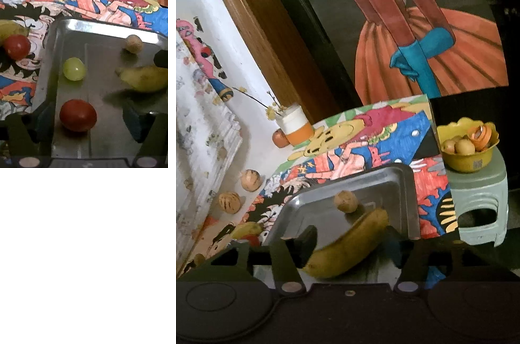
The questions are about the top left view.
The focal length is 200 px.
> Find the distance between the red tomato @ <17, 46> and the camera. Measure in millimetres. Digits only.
213
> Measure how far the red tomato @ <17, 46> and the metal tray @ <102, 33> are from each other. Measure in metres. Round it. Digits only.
0.15
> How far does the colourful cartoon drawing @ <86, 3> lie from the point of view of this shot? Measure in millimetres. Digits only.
366
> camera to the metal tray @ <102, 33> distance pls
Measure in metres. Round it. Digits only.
0.31
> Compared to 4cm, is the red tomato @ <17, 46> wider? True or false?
False
